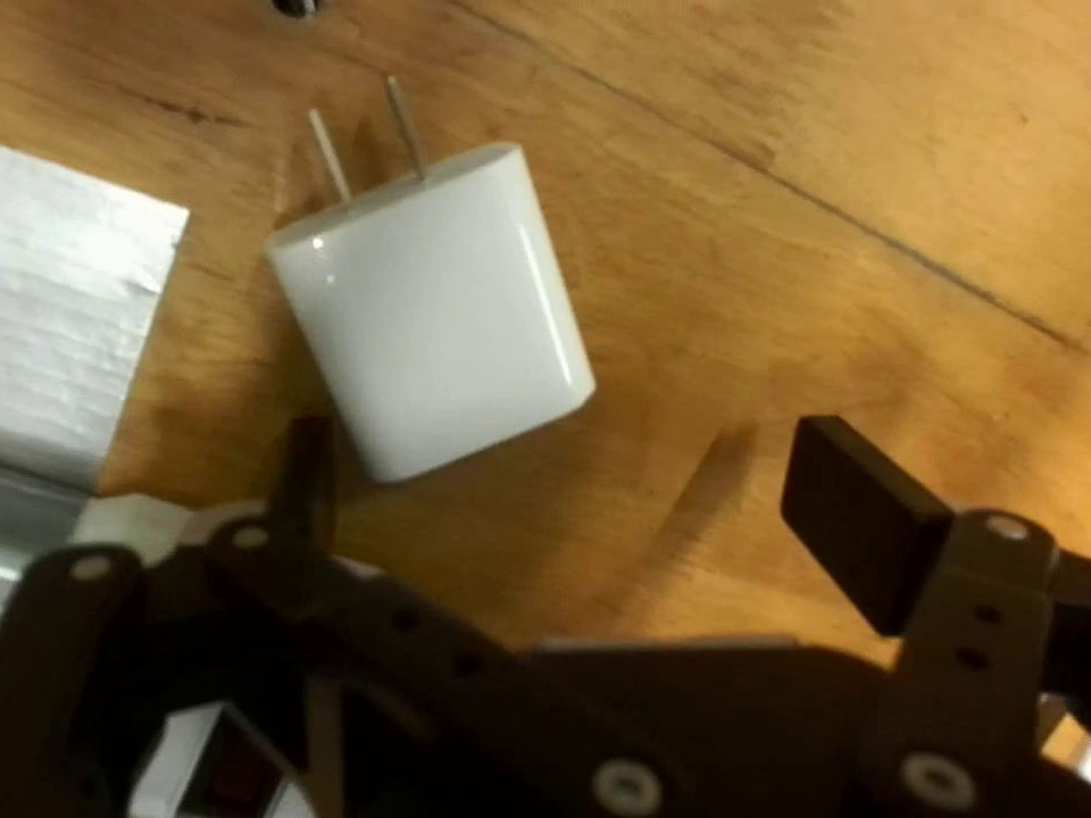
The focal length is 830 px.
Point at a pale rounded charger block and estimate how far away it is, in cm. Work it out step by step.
Position in the image: (415, 268)
Endpoints: (319, 365), (557, 265)
Size in the image = √((557 − 319)² + (365 − 265)²) = 258 px
Actual size ≈ 4.2 cm
Distance from the camera = focal length × actual size ÷ size in the image = 830 × 4.2 ÷ 258 = 13.5 cm
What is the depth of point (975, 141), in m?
0.16
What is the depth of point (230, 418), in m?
0.16
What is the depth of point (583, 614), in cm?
18.9
